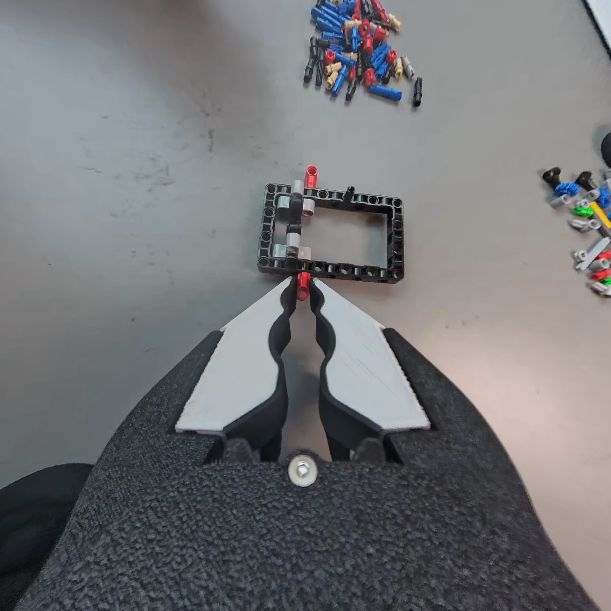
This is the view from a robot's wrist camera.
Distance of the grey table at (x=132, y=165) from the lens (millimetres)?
156 mm.

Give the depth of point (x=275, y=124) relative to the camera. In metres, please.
0.175 m.

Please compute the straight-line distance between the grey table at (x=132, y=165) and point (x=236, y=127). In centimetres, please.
7.0 cm.

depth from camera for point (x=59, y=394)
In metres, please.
0.132 m.

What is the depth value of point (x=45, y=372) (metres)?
0.132 m.

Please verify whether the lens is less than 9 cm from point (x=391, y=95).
No.

